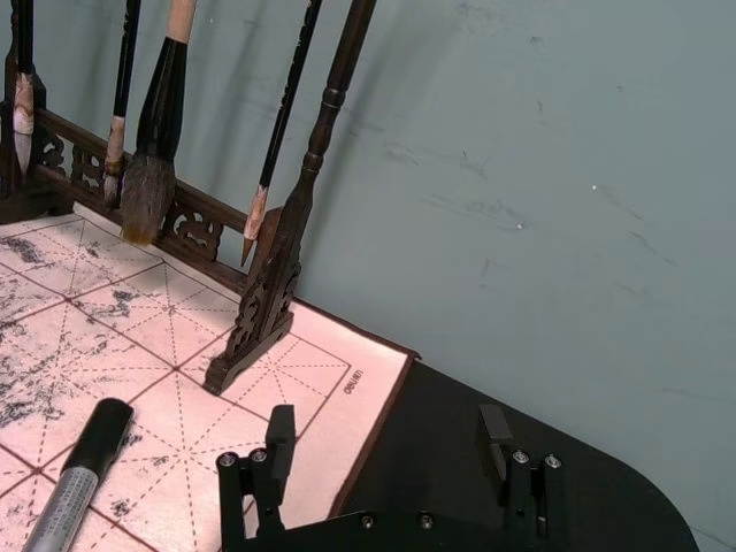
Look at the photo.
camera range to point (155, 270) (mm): 411
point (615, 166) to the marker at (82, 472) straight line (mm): 395
